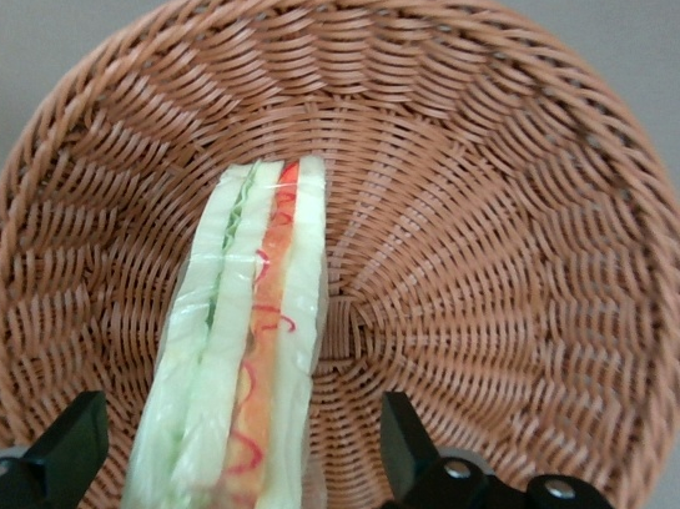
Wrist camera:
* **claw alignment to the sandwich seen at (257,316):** 4 mm to the right / 30 mm up.
